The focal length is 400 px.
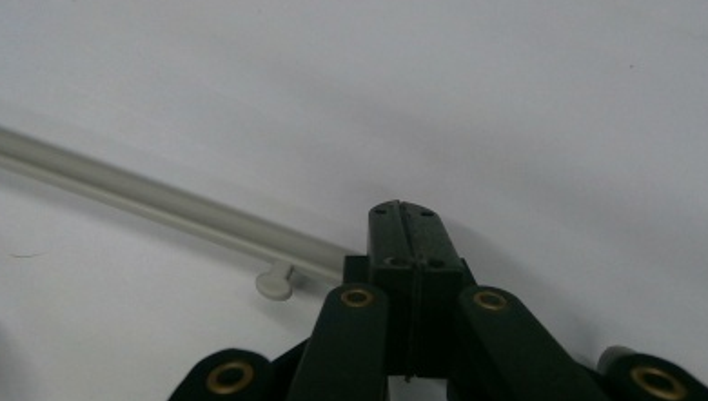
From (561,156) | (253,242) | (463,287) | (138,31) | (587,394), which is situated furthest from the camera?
(138,31)

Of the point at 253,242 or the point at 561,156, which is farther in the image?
the point at 561,156

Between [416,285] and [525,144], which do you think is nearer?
[416,285]

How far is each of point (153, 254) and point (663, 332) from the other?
0.517ft

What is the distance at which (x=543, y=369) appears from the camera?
56 mm

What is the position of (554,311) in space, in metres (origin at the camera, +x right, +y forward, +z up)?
(0.061, 0.118, -0.034)

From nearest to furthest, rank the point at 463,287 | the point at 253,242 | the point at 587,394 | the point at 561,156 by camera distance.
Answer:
the point at 587,394 < the point at 463,287 < the point at 253,242 < the point at 561,156

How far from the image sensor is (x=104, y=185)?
117 millimetres

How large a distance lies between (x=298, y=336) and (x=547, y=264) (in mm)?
80

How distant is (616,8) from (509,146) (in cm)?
8.6

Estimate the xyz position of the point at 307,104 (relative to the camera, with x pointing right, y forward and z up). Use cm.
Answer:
(-1.7, 14.6, 3.5)

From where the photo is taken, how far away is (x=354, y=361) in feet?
0.19

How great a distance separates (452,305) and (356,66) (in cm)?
10.6

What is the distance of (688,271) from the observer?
0.12 meters

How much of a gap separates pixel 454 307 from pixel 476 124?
0.09m

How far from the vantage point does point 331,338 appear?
63 millimetres

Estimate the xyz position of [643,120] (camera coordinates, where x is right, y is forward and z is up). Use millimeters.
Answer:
(107, 143, 29)

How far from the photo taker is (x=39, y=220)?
0.13 meters

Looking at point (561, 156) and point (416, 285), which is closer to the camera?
point (416, 285)

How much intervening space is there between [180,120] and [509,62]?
0.415 feet

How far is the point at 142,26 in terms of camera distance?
16.1cm

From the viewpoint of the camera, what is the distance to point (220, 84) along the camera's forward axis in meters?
0.15

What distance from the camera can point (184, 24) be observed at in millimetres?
161
